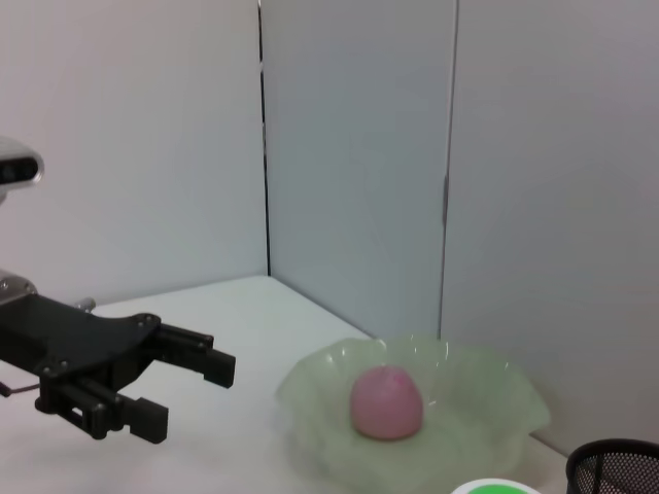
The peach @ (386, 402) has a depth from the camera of 529 mm.
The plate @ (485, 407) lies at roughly 548 mm from the camera.
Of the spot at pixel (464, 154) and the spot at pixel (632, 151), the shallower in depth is the spot at pixel (632, 151).
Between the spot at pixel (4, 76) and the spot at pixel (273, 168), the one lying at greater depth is the spot at pixel (273, 168).
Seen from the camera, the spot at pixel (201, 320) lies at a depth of 796 mm.
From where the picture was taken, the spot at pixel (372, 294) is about 733 mm away.
